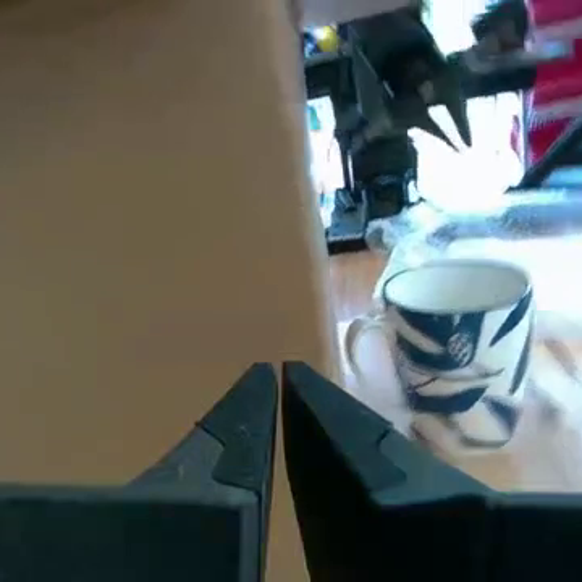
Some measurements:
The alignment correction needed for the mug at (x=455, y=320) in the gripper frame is 10.5 cm to the right and 4.8 cm down.
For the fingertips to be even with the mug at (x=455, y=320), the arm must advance 15.3 cm.
